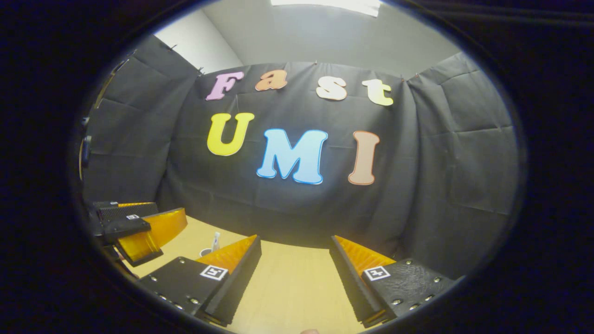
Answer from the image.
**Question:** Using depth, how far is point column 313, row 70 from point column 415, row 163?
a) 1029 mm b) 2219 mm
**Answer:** a

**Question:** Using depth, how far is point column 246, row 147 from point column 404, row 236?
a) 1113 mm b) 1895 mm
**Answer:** a

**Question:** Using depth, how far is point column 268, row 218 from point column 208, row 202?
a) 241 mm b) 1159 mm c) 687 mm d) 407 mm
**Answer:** d

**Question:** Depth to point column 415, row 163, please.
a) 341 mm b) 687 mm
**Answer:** b

